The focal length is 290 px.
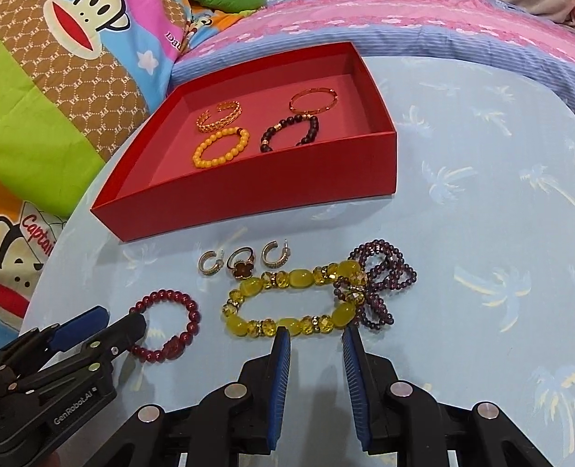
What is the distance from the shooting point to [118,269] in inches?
8.91

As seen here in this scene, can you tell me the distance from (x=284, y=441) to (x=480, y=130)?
285mm

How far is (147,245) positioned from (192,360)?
0.119m

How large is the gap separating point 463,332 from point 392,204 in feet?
0.317

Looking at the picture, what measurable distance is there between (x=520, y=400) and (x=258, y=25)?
0.784 m

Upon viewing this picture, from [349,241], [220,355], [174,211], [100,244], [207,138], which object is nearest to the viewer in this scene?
[220,355]

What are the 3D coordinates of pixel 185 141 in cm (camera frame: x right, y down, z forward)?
(-12.6, -11.4, 32.5)

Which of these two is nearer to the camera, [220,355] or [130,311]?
[220,355]

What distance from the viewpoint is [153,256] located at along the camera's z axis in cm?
22.0

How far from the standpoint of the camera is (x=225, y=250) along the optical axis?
0.656 feet

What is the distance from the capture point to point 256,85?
353 millimetres

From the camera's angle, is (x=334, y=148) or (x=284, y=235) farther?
(x=284, y=235)

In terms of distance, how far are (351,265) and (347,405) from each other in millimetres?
74

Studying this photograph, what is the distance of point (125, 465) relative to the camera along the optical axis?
0.152ft

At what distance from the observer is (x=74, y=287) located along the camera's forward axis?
0.234m

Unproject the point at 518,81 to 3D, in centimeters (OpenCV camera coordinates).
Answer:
(31.1, -23.0, 26.4)

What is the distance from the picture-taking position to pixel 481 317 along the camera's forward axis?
0.404ft

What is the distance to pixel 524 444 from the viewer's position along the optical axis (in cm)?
3.7

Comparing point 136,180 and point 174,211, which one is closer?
point 174,211

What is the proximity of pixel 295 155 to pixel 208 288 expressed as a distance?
0.335 ft

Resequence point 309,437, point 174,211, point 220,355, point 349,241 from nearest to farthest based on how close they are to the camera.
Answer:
point 309,437 → point 220,355 → point 349,241 → point 174,211

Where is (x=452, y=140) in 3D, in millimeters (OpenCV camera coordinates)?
(138, -84, 209)

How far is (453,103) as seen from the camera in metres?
0.245
